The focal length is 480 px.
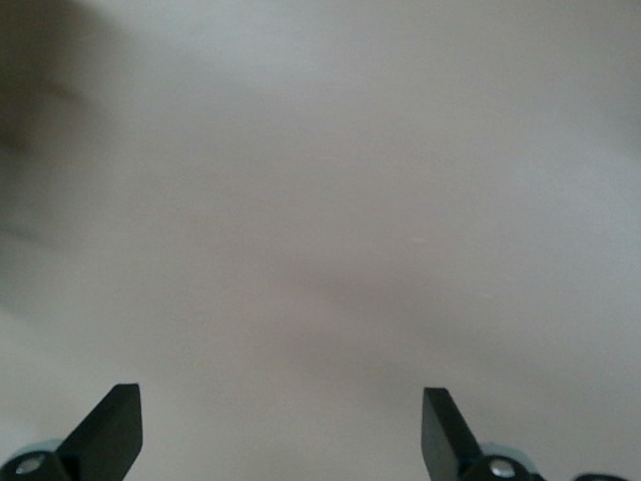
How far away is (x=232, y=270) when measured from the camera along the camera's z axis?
1.758 feet

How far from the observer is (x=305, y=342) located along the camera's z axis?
551 mm

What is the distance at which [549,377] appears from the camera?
0.547 m

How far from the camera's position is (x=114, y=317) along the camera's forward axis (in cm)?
55.4

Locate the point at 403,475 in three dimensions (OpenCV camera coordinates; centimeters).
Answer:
(10.0, 28.2, 58.2)

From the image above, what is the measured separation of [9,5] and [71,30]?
0.224 feet

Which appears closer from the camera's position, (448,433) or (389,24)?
(448,433)

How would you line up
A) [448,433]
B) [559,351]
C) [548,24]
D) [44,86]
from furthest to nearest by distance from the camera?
[559,351] → [44,86] → [548,24] → [448,433]

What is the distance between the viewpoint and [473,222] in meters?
0.512

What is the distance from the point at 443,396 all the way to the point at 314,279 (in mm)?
399

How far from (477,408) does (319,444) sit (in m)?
0.191

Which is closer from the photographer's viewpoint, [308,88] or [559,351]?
[308,88]

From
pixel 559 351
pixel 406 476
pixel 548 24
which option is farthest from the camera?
pixel 406 476

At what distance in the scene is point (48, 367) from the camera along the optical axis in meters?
0.573

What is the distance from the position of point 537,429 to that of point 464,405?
9.0 cm

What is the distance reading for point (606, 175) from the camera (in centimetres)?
49.5

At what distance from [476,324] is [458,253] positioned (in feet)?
0.278

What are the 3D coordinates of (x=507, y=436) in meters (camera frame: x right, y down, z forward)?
(0.218, 0.229, 0.565)

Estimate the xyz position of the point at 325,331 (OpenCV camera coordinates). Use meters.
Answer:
(0.006, 0.103, 0.547)

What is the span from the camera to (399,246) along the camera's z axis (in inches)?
20.52

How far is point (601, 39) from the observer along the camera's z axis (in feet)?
1.530

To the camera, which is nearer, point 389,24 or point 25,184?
point 389,24

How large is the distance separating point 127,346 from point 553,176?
20.11 inches
